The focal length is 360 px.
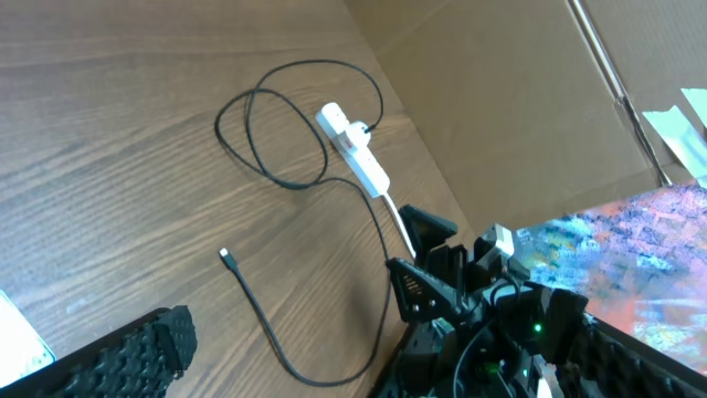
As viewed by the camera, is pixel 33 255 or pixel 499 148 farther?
pixel 499 148

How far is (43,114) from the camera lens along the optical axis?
14.49 inches

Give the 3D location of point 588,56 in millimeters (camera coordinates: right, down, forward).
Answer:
(506, -310, 769)

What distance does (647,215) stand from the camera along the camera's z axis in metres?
0.836

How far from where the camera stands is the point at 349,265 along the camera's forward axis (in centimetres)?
61.8

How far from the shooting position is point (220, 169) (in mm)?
500

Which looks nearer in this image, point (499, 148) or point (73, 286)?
point (73, 286)

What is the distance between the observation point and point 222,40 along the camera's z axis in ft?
1.939

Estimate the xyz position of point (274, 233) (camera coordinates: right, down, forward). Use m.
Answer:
(-0.117, 0.049, 0.527)

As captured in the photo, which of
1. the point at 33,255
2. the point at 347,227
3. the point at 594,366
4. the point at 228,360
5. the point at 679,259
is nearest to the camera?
the point at 594,366

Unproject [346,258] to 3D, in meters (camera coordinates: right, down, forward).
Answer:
(-0.014, 0.099, 0.618)

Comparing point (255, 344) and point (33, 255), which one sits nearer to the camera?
point (33, 255)

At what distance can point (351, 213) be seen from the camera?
671 mm

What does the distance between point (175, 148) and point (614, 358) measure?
0.492m

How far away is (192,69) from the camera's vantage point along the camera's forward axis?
525 mm

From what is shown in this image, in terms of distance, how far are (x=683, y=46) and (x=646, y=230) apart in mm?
406

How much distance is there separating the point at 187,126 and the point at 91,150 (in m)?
0.123

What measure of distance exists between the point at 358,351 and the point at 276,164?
32.3cm

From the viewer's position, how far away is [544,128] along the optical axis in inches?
33.89

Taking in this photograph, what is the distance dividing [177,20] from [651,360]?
646 millimetres

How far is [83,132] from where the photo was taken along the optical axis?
38.9cm

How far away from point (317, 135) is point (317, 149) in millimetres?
33

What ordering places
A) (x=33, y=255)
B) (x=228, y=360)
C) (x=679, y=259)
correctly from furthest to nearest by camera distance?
(x=679, y=259), (x=228, y=360), (x=33, y=255)
